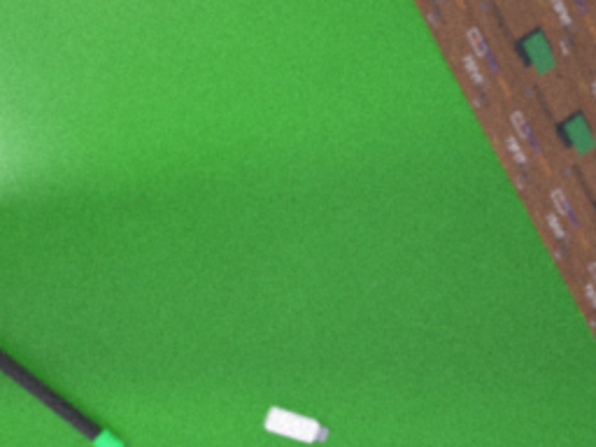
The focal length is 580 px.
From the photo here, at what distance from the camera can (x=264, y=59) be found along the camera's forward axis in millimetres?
270

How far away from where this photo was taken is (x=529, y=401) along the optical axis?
33.2 centimetres

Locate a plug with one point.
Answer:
(294, 424)

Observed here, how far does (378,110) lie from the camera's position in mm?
286

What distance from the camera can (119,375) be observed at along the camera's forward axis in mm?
280

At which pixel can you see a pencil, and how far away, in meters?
(8,364), 0.258 meters

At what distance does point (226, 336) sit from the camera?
0.289 meters

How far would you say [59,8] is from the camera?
246 mm

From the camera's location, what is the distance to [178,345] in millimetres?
284

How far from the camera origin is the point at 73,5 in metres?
0.247
